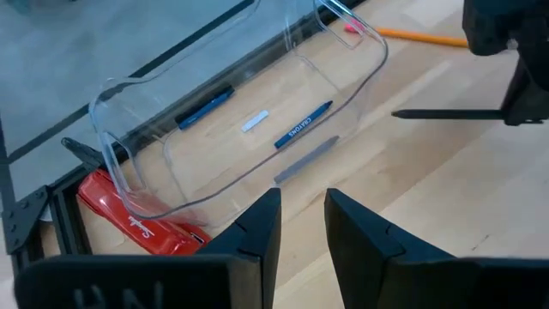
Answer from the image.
Prompt: Shift the hand to face the pen at [221, 98]: how much over and up or down? Give it in inches.
Response: 3.4 left, 0.1 up

Prompt: Is the gripper lined up with the pale eraser to within 2 in?
Response: Yes

Prompt: How far in front of the end effector tip, along its axis, is the pale eraser? Give it in inches. Digits only.
Response: 10.1

